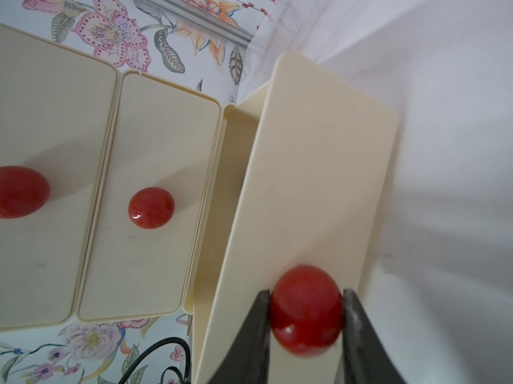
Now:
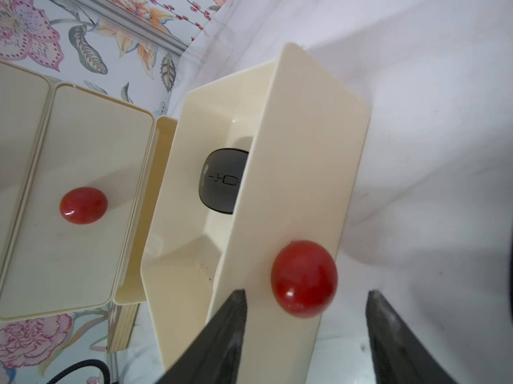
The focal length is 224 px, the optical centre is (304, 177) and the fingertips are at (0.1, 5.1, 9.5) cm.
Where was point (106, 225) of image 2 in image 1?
[174, 229]
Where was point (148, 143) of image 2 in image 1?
[215, 136]
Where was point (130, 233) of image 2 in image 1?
[198, 238]
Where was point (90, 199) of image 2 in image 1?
[156, 202]
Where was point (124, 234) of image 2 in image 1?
[192, 239]
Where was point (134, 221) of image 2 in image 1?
[201, 225]
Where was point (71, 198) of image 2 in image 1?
[138, 201]
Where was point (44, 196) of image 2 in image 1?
[116, 195]
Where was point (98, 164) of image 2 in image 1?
[167, 160]
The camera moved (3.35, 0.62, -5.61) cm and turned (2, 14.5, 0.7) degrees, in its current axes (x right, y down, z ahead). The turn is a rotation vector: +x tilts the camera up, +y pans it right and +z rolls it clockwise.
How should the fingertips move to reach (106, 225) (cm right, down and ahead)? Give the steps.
Same point in image 1: (174, 229)
Lens distortion: small
Without the rotation = (174, 229) rotated by (-2, -14.5, -0.7) degrees = (82, 252)
Disparity in y = 252 - 225 = 27 px
Pixels from centre = 252 - 177 = 75 px
Depth = (focal length * move down - pixels from centre * move ahead) / disparity = (224 * 0.62 - 75 * (-5.61)) / 27 = (138.88 - (-420.75)) / 27 = 559.63 / 27 = 20.7 cm
Right of the camera ~ -18.3 cm
Down from the camera ~ 4.1 cm
From the fingertips = (right, down, depth) - fingertips = (-18.3, 4.1, 20.7) - (0.1, 5.1, 9.5) = (-18.4, -1.0, 11.2) cm
Is that point where the fingertips would close? no
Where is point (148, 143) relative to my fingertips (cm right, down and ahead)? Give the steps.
Same point in image 1: (215, 136)
Lens distortion: small
Without the rotation = (215, 136) rotated by (-2, -14.5, -0.7) degrees = (141, 140)
Disparity in x = 141 - 148 = -7 px, too small to triangulate
Depth by eye ~ 23.0 cm
Right of the camera ~ -16.0 cm
Down from the camera ~ -3.2 cm
From the fingertips = (right, down, depth) - fingertips = (-16.0, -3.2, 23.0) - (0.1, 5.1, 9.5) = (-16.1, -8.3, 13.5) cm
Is that point where the fingertips would close? no
